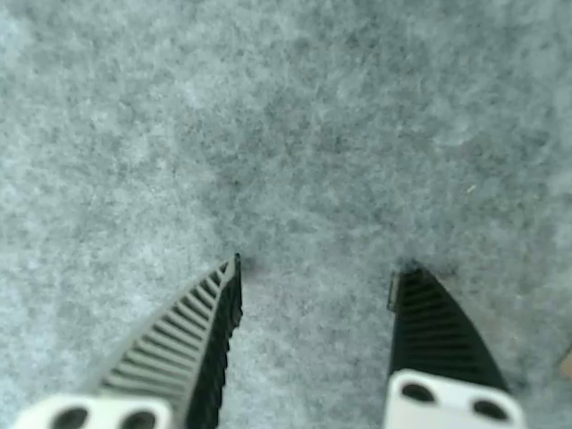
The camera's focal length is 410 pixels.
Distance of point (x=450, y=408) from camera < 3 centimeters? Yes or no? no
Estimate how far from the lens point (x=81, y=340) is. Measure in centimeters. 12.5 centimeters
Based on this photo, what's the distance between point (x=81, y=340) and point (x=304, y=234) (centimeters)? 7.6 centimeters
